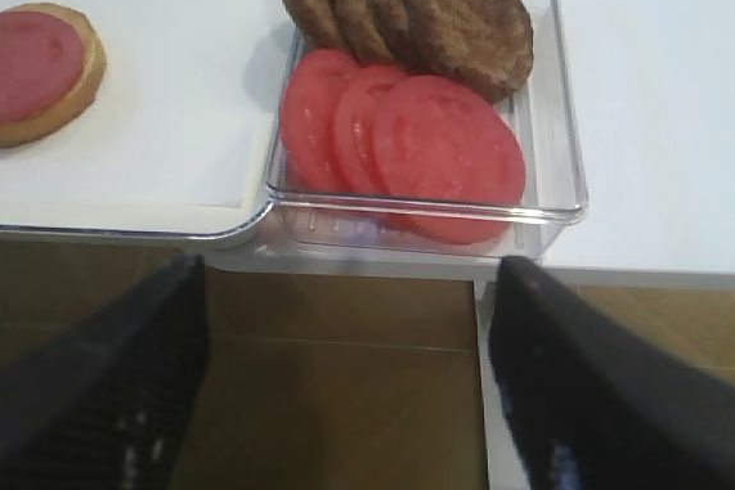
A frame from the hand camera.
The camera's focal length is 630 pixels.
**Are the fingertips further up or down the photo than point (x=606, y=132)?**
down

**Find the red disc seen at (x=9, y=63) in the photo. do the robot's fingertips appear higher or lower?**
lower

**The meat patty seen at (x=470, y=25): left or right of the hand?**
right

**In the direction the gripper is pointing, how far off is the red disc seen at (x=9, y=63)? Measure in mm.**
228

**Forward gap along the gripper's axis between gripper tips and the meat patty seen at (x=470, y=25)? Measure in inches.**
9.0

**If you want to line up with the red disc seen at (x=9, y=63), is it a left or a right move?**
left

